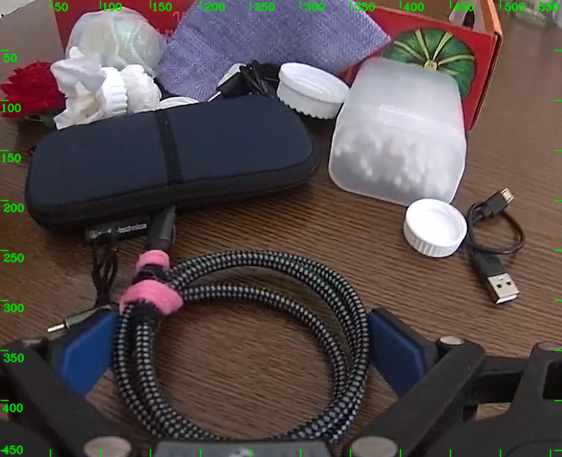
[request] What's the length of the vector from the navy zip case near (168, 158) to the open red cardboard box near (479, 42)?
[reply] ~0.184 m
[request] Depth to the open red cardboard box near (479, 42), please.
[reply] ~0.228 m
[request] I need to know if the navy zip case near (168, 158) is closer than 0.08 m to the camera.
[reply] no
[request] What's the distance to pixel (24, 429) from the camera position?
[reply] ~0.054 m
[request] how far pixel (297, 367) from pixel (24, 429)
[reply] ~0.118 m
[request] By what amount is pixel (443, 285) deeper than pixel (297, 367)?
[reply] ~0.029 m
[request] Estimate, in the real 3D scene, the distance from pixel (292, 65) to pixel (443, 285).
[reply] ~0.148 m
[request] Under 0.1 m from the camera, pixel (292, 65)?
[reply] no
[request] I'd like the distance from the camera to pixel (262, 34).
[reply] ~0.262 m
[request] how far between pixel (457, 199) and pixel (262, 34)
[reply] ~0.151 m
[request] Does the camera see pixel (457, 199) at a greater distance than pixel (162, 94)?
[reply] no
